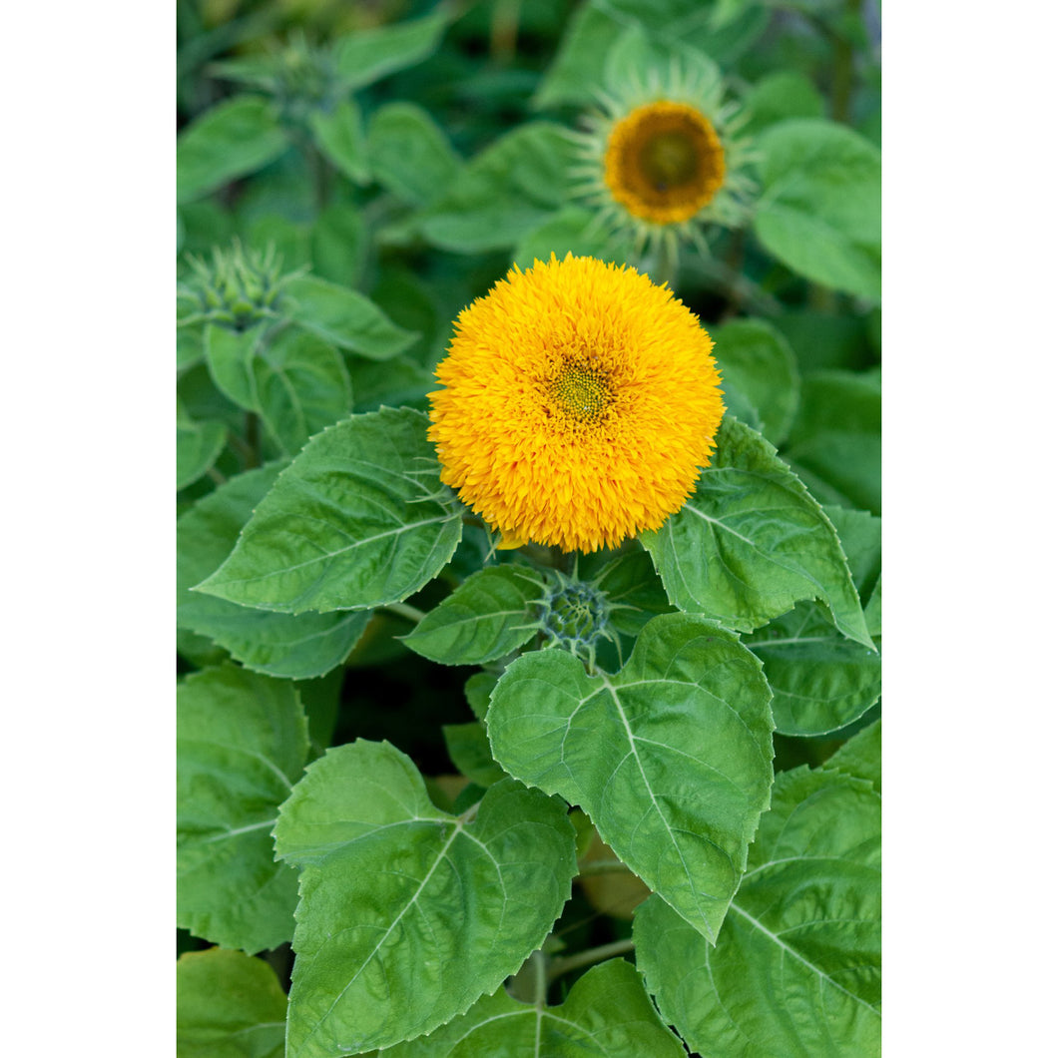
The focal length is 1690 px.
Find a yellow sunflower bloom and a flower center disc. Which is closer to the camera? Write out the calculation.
Yellow sunflower bloom: pixel (576, 404), depth ≈ 65.1 cm
Flower center disc: pixel (665, 162), depth ≈ 89.0 cm
Compare the depths: 65.1 < 89.0
Answer: yellow sunflower bloom
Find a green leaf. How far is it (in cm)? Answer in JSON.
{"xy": [652, 754], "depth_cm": 67.8}
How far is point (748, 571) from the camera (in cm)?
70.4
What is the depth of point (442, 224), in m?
1.042
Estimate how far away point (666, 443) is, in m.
0.655
